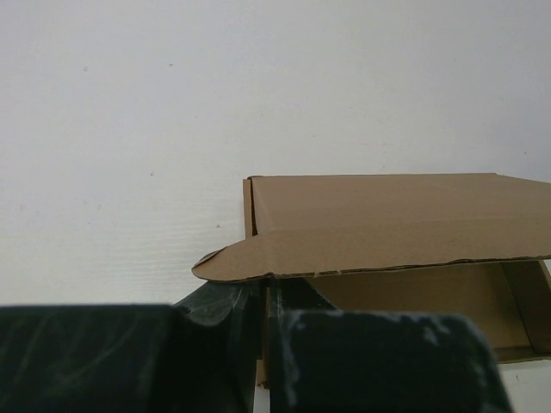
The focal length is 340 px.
The estimated depth of pixel (4, 156) from the camera is 258 mm.
The camera sees pixel (65, 293) at a depth of 216 mm.
Pixel (176, 264) appears at a camera distance of 234 mm.
